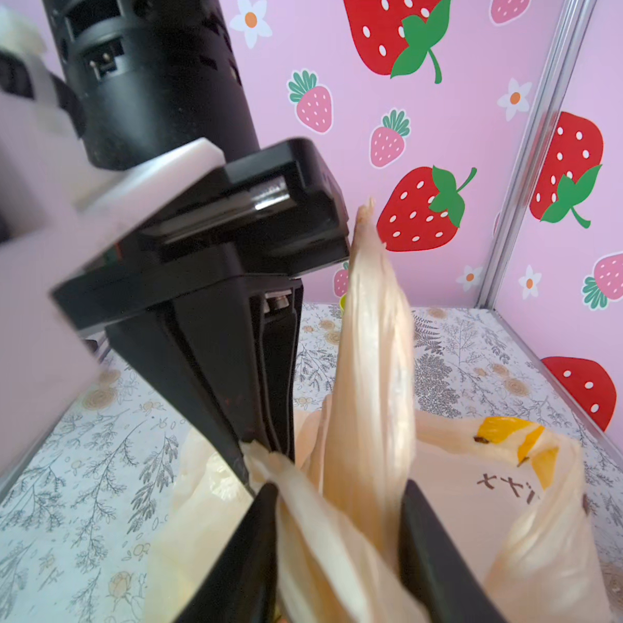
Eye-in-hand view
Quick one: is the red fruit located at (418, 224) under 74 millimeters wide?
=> nope
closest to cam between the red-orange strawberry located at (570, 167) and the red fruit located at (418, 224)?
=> Checking the red-orange strawberry located at (570, 167) against the red fruit located at (418, 224), the one with less depth is the red-orange strawberry.
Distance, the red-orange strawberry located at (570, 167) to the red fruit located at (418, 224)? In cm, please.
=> In the real scene, the red-orange strawberry located at (570, 167) and the red fruit located at (418, 224) are separated by 27.5 centimeters, point to point.
